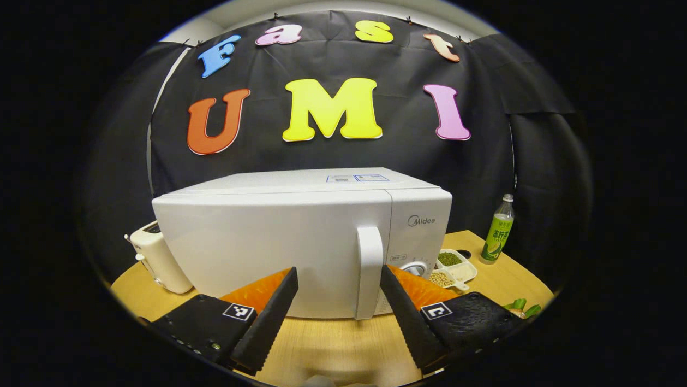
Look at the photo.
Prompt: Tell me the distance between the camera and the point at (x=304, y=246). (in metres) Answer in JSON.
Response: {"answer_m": 0.160}

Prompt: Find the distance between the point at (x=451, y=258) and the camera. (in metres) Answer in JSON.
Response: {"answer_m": 0.343}

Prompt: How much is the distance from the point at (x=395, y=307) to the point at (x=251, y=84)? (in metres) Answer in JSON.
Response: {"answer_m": 0.806}

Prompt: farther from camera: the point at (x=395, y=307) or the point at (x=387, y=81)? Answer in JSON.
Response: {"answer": "point at (x=387, y=81)"}

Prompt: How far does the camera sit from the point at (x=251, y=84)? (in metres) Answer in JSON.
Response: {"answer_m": 0.486}

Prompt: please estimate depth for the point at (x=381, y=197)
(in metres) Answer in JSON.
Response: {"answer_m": 0.155}

